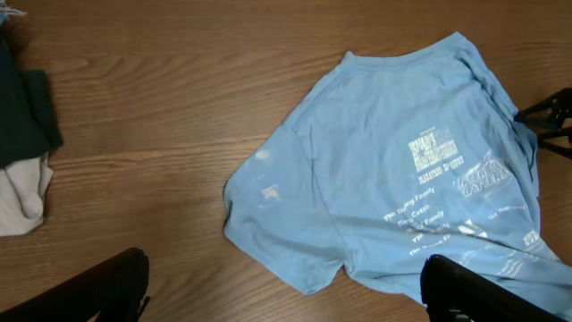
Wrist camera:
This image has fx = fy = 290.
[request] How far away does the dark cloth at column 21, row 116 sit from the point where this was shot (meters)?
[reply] 0.303
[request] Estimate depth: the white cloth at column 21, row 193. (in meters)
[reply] 0.307
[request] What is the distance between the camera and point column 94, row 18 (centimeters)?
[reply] 36.4
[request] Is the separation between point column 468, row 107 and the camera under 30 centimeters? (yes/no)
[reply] No
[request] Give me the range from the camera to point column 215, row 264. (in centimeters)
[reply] 37.5
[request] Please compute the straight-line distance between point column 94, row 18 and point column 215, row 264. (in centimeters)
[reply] 35.0
